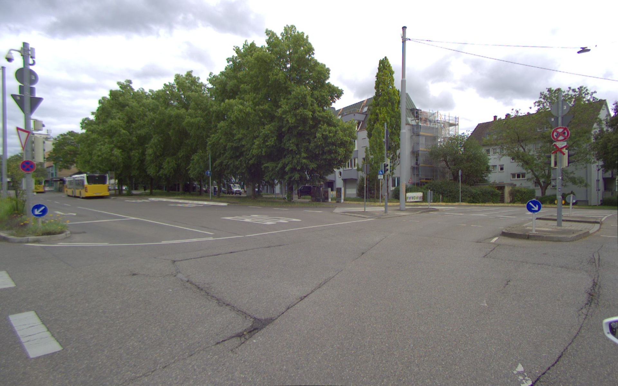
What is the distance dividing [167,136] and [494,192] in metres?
42.2

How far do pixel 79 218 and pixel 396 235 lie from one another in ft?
50.0

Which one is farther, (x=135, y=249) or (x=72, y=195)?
(x=72, y=195)

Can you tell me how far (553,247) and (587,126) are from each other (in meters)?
43.8

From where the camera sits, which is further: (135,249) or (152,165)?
(152,165)

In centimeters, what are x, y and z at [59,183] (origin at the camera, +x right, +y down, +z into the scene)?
(-6237, -287, 7849)

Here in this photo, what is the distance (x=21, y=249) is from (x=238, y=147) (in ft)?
73.4

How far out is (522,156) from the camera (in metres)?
43.1

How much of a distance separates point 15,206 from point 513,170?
191 feet

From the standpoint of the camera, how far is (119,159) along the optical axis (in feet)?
130

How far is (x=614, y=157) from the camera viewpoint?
101ft

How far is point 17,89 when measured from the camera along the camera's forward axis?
34.9ft

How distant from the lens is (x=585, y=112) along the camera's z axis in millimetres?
36924

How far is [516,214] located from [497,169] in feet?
134

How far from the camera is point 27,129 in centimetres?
1081

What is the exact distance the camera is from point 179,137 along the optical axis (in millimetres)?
41798

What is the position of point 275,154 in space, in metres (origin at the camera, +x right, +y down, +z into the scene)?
(-3.29, -3.55, 28.66)

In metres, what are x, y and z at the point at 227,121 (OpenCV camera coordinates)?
(-8.02, -6.75, 30.15)

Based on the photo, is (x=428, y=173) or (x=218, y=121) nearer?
(x=218, y=121)

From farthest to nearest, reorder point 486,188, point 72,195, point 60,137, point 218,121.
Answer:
point 60,137 → point 72,195 → point 486,188 → point 218,121

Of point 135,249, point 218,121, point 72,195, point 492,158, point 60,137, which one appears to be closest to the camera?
point 135,249

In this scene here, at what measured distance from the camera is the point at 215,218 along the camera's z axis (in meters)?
15.3

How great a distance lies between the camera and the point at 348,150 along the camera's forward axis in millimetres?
24379
